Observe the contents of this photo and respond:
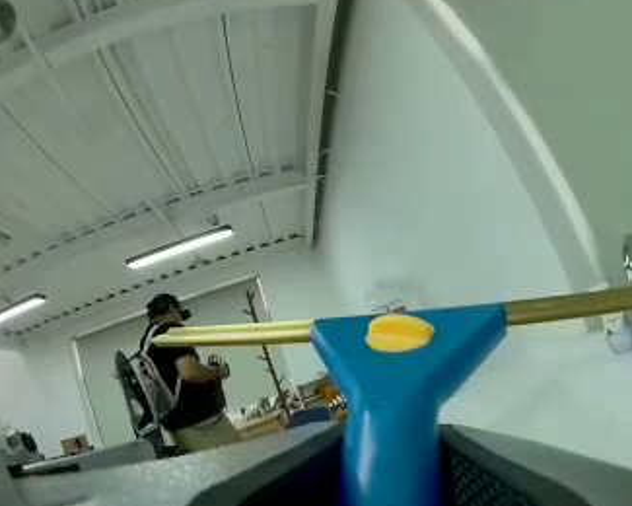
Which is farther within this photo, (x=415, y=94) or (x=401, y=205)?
(x=401, y=205)

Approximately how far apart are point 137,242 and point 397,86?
127.87 inches

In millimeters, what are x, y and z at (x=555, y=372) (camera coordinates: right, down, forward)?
(611, 312, 557)

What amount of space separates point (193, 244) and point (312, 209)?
1.38m

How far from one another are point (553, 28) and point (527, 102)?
25.1 centimetres

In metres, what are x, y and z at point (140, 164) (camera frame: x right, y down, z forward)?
(-1.454, -0.727, 2.359)

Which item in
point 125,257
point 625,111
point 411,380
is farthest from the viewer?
point 125,257

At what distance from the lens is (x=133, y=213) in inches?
113.14

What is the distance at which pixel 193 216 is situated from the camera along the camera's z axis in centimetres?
300.1

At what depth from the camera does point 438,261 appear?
1.32 meters

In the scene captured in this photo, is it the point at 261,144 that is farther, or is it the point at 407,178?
the point at 261,144

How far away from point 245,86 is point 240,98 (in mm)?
110

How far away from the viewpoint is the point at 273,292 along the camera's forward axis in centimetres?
455.6

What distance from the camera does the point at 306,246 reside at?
470.4cm

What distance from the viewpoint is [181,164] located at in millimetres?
2535

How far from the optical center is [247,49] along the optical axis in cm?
173.6

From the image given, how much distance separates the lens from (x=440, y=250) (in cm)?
127.5
